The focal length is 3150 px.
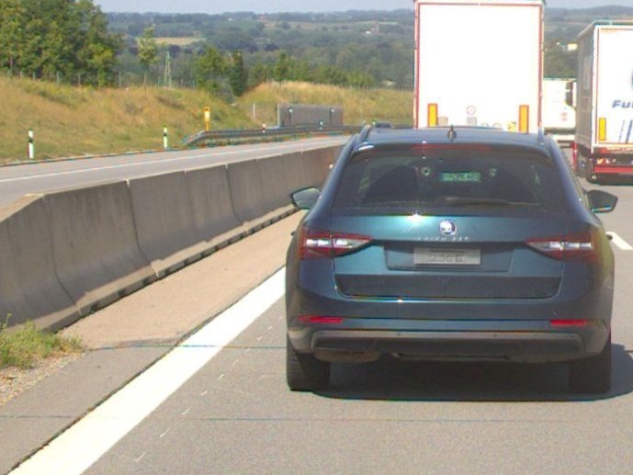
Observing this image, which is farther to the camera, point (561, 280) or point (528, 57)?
point (528, 57)

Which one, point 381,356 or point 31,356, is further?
point 31,356

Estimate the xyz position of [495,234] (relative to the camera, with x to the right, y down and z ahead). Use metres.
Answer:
(0.86, -0.01, 15.13)

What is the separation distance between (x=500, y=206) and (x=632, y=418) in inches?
58.1

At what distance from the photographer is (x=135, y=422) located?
15685mm

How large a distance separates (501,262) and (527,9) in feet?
151

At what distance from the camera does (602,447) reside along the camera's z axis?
1463cm

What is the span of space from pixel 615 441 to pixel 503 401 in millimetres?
2149

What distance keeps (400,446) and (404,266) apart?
100cm

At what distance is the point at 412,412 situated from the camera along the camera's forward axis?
53.2 feet

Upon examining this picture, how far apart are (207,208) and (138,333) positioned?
41.5 ft

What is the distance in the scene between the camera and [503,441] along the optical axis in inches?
585

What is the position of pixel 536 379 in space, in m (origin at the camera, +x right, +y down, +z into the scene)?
(1.07, 0.69, 15.38)

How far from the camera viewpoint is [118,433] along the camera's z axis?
592 inches

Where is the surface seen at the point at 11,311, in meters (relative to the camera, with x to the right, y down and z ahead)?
(-1.99, 0.48, 20.74)

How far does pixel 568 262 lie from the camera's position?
15.2 m

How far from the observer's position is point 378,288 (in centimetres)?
1519

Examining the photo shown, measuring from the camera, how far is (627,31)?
73.9 m

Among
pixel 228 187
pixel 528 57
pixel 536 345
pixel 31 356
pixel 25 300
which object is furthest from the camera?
pixel 528 57

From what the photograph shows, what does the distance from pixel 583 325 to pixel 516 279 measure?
1.31ft

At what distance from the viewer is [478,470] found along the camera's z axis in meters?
13.7

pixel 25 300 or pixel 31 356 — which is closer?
pixel 31 356

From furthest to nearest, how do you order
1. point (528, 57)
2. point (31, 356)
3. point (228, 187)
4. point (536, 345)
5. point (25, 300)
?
point (528, 57), point (228, 187), point (25, 300), point (31, 356), point (536, 345)
